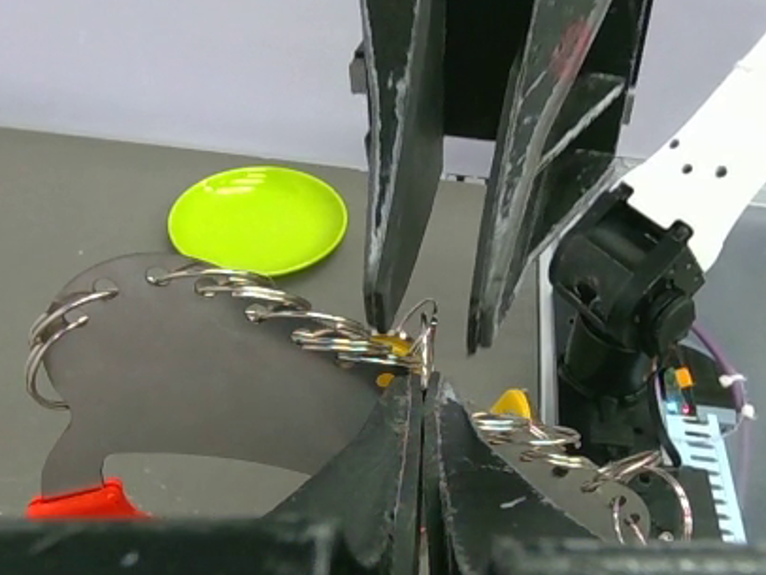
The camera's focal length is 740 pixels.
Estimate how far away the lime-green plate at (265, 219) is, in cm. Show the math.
Physical span ≈ 14.8 cm
Edge pixels: (177, 203), (342, 233)
Apparent span = sqrt((342 - 177)^2 + (233 - 203)^2) = 168 px
Distance from the camera = focal length * physical span / apparent span = 740 * 14.8 / 168 = 65.2 cm
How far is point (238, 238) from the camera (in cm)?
63.4
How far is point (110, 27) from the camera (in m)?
0.72
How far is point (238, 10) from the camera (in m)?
0.70
